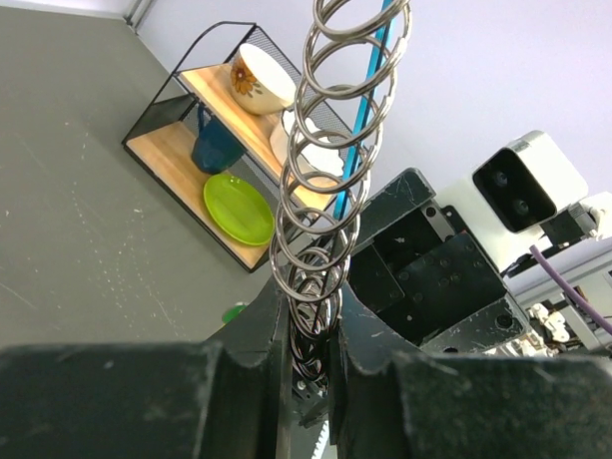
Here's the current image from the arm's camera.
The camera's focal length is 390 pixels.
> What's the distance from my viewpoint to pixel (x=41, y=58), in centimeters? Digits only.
60.5
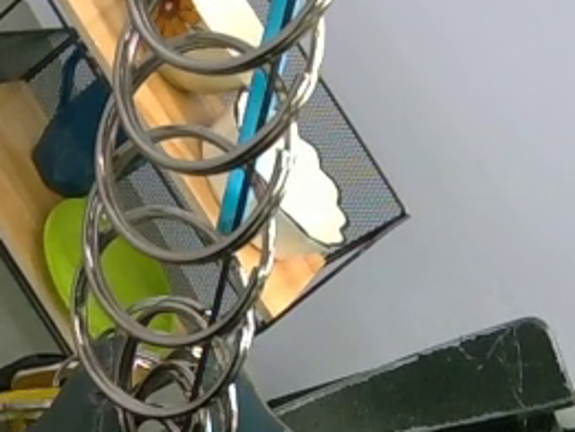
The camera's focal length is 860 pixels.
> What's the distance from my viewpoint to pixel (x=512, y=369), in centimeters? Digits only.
20.3
